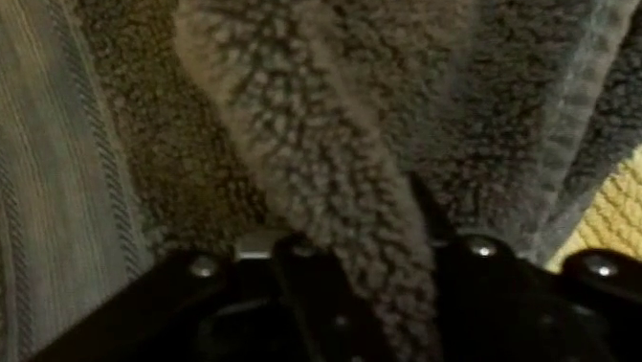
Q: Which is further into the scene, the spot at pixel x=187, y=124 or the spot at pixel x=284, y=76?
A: spot at pixel x=187, y=124
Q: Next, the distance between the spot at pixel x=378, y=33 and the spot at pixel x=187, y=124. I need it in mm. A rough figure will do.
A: 57
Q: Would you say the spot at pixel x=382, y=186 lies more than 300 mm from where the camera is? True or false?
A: false
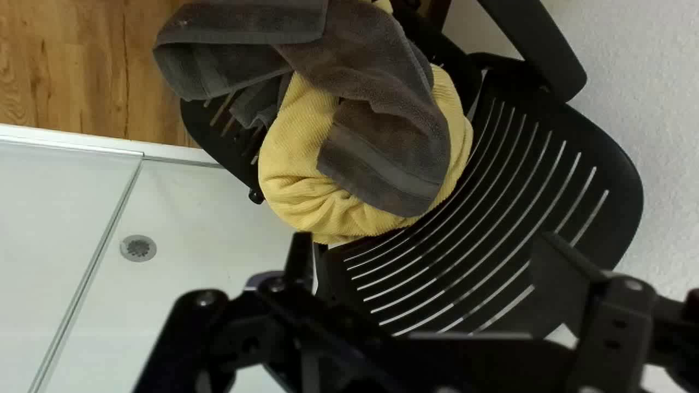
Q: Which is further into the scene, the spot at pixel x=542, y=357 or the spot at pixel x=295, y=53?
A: spot at pixel x=295, y=53
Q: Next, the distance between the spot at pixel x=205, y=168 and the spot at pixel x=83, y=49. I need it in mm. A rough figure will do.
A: 439
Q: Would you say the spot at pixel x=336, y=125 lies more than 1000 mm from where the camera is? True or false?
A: false
